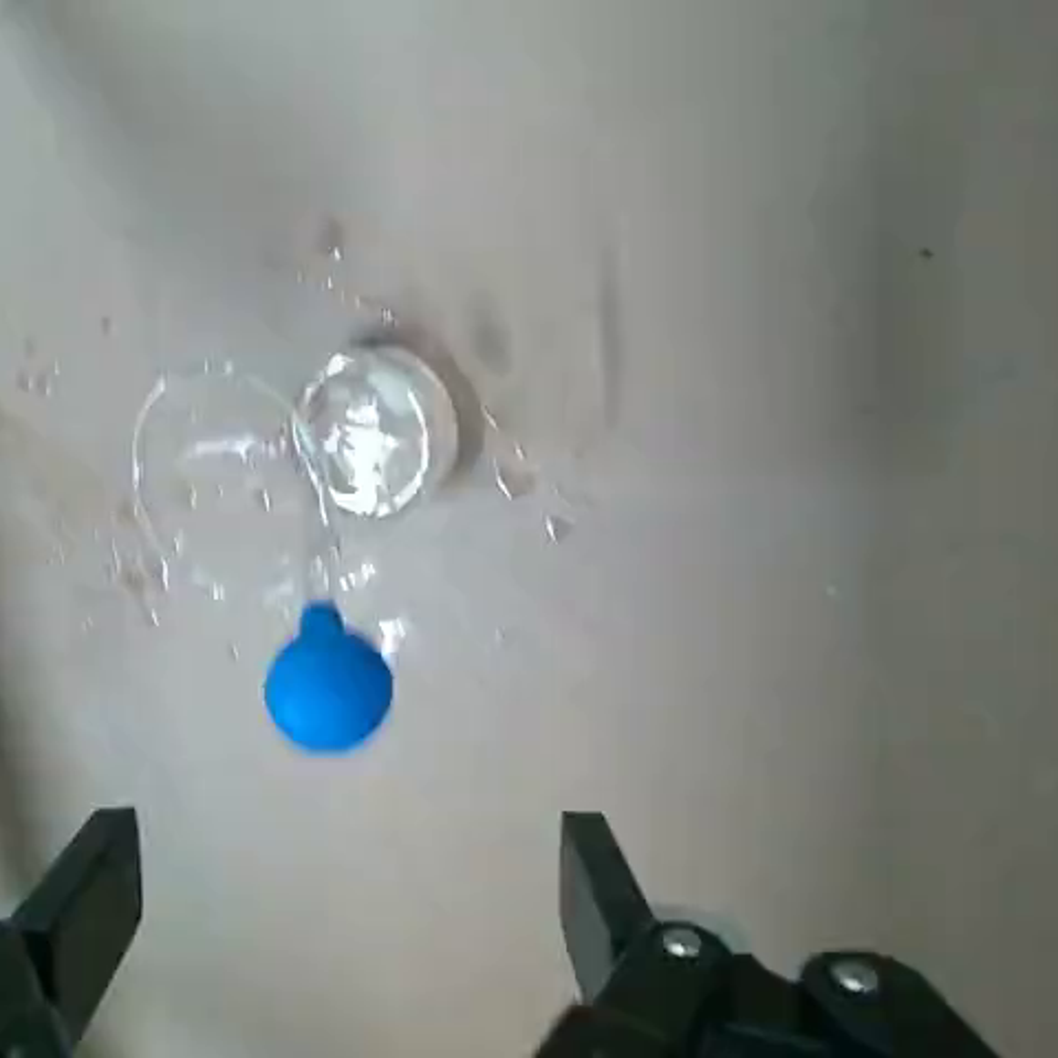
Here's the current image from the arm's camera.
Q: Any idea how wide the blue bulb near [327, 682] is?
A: 0.035 m
